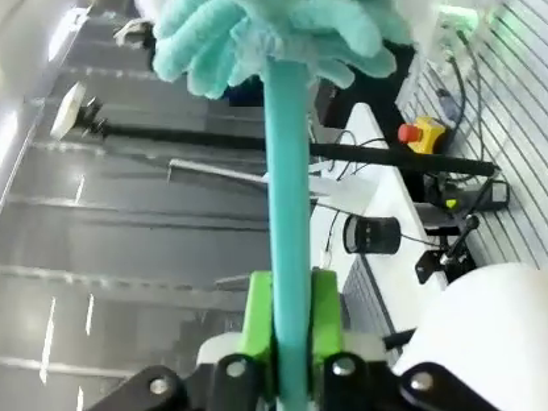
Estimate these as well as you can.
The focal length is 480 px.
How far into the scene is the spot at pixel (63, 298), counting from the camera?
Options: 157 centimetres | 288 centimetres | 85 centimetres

288 centimetres

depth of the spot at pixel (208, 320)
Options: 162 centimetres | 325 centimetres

325 centimetres

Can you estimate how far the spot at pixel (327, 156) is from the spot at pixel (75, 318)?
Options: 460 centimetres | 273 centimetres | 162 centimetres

273 centimetres

